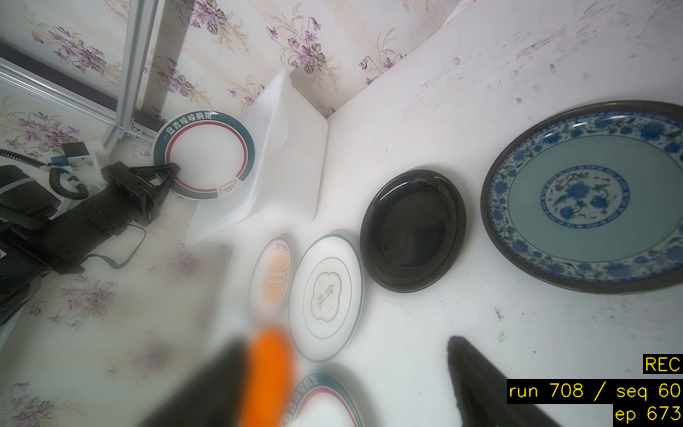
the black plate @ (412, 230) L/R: right
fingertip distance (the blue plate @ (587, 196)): 24 cm
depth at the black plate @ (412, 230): 31 cm
